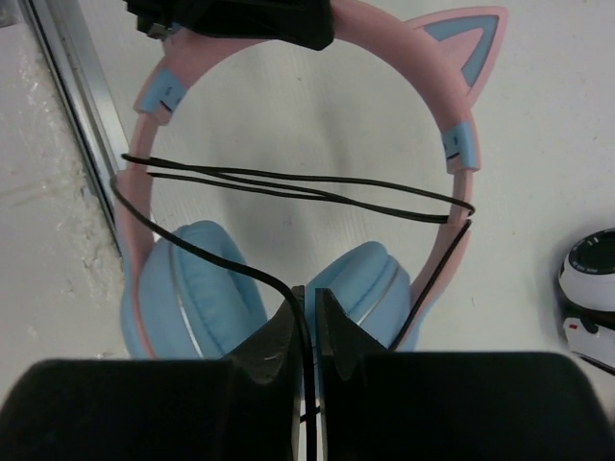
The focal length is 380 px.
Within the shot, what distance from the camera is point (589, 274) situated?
0.33m

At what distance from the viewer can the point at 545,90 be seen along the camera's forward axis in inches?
14.55

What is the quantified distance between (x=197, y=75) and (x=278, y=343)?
0.15 metres

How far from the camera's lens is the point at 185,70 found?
0.602 feet

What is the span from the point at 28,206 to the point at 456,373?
15.14 inches

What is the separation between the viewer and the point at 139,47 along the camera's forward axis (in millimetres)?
320

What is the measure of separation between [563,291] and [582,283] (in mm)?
65

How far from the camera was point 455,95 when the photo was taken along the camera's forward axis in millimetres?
180

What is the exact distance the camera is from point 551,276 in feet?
1.30

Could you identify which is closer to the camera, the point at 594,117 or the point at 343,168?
the point at 343,168

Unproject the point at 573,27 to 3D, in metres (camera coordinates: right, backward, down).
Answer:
(0.255, -0.365, -0.201)

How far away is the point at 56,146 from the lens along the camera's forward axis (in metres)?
0.32

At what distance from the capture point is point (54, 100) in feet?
1.03

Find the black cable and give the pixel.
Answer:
(289, 177)

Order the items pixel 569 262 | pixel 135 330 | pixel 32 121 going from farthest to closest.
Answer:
1. pixel 569 262
2. pixel 32 121
3. pixel 135 330

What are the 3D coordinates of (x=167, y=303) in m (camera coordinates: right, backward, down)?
(-0.062, -0.162, 0.030)

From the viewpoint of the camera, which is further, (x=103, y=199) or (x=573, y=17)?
(x=573, y=17)

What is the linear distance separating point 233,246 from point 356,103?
21.5 centimetres
